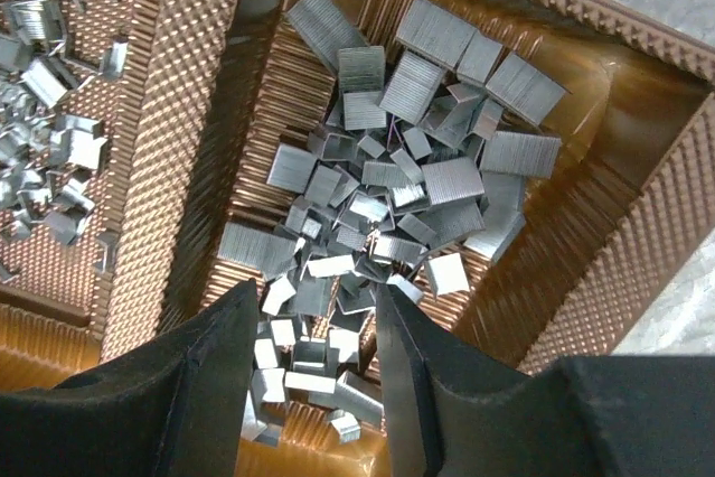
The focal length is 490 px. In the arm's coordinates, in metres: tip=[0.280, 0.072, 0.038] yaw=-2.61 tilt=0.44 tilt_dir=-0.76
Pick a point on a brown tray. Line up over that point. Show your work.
Brown tray: pixel (671, 117)
Going straight down, the gripper lands at: (326, 264)
Gap right in the picture: about 0.082 m
Gap up in the picture: about 0.059 m
Picture right, in the arm's axes = (cos(yaw), sin(yaw)) = (cos(-2.61), sin(-2.61)) = (-0.862, -0.507)
Picture up, in the arm's axes = (-sin(yaw), cos(yaw)) = (0.507, -0.862)
Move = gap right * picture right + gap up * picture up = 0.082 * (-0.862, -0.507) + 0.059 * (0.507, -0.862) = (-0.041, -0.092) m
New position = tip + move = (0.280, 0.072) + (-0.041, -0.092) = (0.239, -0.020) m
Length of the move = sqrt((-0.041)^2 + (-0.092)^2) = 0.101 m
Lined up to begin with (within 0.02 m)? 0.101 >= 0.02, so no
